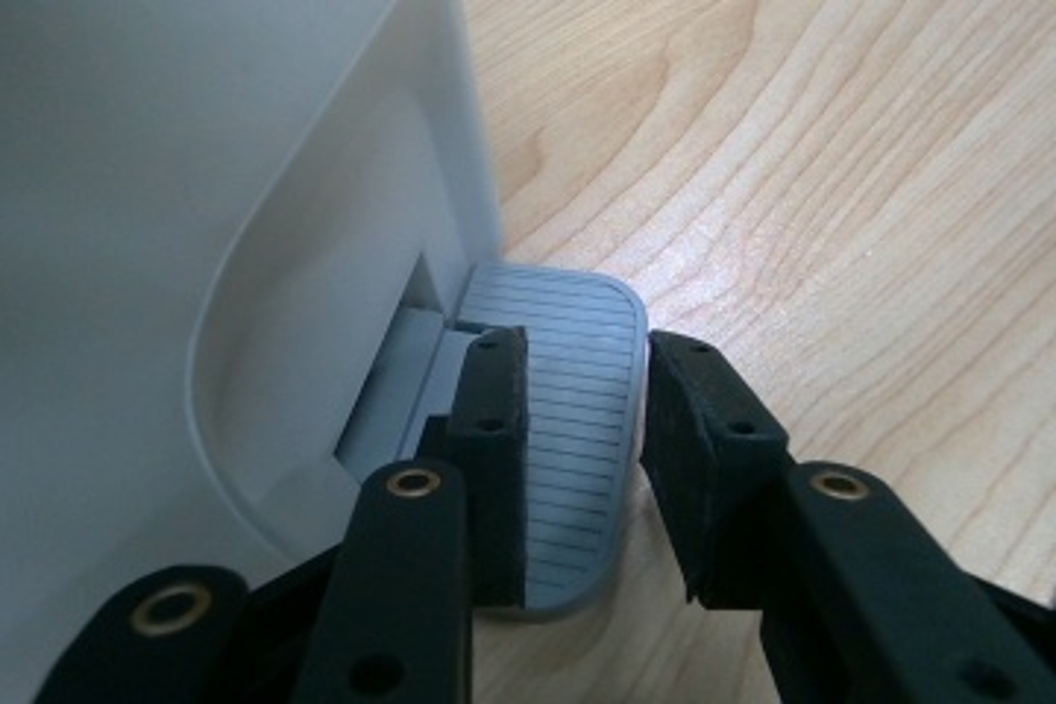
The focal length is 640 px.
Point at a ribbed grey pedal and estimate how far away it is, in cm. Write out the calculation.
Position in the image: (579, 312)
Edges: (551, 271), (551, 611)
Size in pixels = 611 - 271 = 340 px
Real size ~ 6.2 cm
Distance from the camera = focal length * real size / size in pixels = 640 * 6.2 / 340 = 11.7 cm
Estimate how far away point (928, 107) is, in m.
0.16
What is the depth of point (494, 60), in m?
0.20
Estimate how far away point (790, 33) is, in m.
0.19
